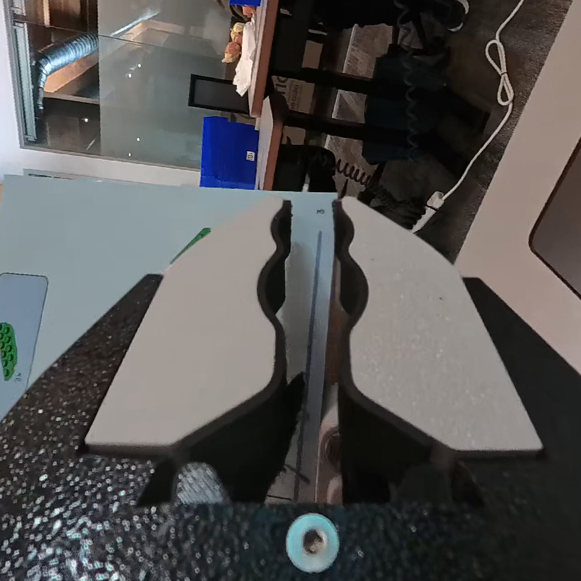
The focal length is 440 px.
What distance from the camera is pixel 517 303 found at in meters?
0.30

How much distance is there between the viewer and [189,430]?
69mm

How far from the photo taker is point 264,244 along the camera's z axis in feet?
0.34

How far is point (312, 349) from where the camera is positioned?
0.14 m

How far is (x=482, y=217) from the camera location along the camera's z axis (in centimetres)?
34.2

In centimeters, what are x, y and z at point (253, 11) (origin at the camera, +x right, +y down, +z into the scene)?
(-13.5, -103.8, 152.4)

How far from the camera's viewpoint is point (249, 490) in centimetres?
13.6

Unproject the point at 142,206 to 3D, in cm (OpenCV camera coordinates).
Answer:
(-5.3, -3.2, 16.0)

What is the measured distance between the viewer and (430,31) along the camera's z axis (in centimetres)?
186.7

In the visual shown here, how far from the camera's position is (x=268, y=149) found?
4.726ft

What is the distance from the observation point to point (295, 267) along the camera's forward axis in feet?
0.49

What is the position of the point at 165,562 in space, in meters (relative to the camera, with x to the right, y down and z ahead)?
(-0.013, 0.028, 0.053)
